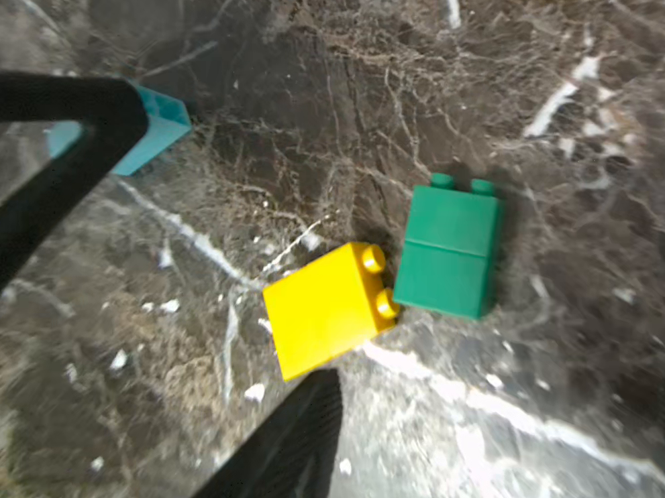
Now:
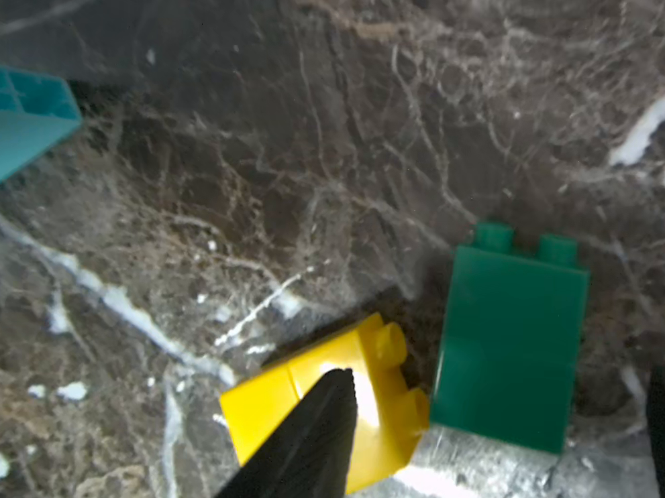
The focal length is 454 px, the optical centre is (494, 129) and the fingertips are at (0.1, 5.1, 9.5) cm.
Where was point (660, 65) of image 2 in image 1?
[557, 69]
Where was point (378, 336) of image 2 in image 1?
[365, 251]
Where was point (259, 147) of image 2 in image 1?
[299, 138]
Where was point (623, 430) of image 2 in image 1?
[532, 321]
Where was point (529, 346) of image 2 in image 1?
[456, 247]
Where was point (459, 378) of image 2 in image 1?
[410, 270]
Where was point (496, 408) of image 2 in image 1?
[434, 290]
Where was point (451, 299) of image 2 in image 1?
[409, 221]
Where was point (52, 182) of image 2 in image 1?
[169, 168]
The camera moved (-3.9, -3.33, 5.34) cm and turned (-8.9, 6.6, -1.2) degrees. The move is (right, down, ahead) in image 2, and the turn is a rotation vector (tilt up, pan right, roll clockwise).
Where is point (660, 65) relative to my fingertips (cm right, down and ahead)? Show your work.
Match in image 1: (557, 69)
Lens distortion: small
Corrected for the turn = (557, 69) rotated by (8.9, -6.6, 1.2) degrees = (507, -3)
Parallax in x = 507 - 660 = -153 px
Pixels from centre = 507 - 494 = 13 px
Depth = (focal length * move right - pixels from centre * move ahead) / parallax = (454 * (-3.9) - 13 * 5.34) / (-153) = (-1770.6 - 69.42) / (-153) = -1840.02 / (-153) = 12.0 cm
Right of the camera = (x - centre x) * depth / focal length = (660 - 494) * 12.0 / 454 = 4.4 cm
Down from the camera = (y - centre y) * depth / focal length = (65 - 129) * 12.0 / 454 = -1.7 cm
From the fingertips = (right, down, depth) - fingertips = (4.4, -1.7, 12.0) - (0.1, 5.1, 9.5) = (4.3, -6.8, 2.5) cm
Between the fingers? no
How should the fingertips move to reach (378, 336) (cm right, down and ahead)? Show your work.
Match in image 1: (365, 251)
Lens distortion: small
Corrected for the turn = (365, 251) rotated by (8.9, -6.6, 1.2) degrees = (309, 178)
Parallax in y = 178 - 336 = -158 px
Pixels from centre = 178 - 129 = 49 px
Depth = (focal length * move down - pixels from centre * move ahead) / parallax = (454 * (-3.33) - 49 * 5.34) / (-158) = (-1511.82 - 261.66) / (-158) = -1773.48 / (-158) = 11.2 cm
Right of the camera: about -2.8 cm
Down from the camera: about 4.7 cm
From the fingertips = (right, down, depth) - fingertips = (-2.8, 4.7, 11.2) - (0.1, 5.1, 9.5) = (-2.9, -0.4, 1.7) cm
Between the fingers? no
